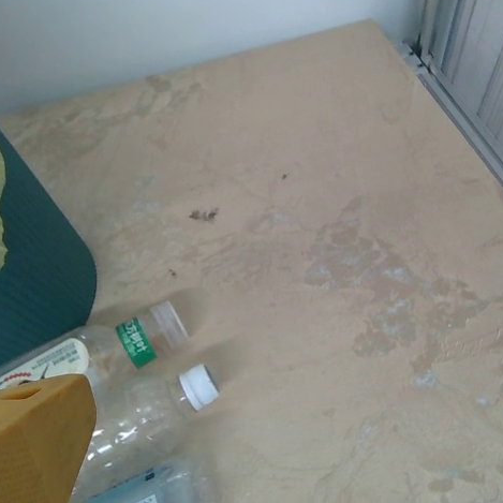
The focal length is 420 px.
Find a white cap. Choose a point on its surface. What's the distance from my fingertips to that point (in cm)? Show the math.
Where the fingertips would meet: pixel (302, 396), depth ~ 9.4 cm
White cap: pixel (196, 381), depth ~ 32.1 cm
Forward = object depth - fingertip depth = 32.1 - 9.4 = 22.7 cm
Right of the fingertips ~ -7.9 cm
Down from the fingertips ~ 7.1 cm
Total distance = sqrt(forward**2 + right**2 + down**2) = sqrt(22.7**2 + (-7.9)**2 + 7.1**2) = 25.1 cm
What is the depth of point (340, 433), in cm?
33.8
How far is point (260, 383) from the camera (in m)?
0.36
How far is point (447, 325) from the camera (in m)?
0.38
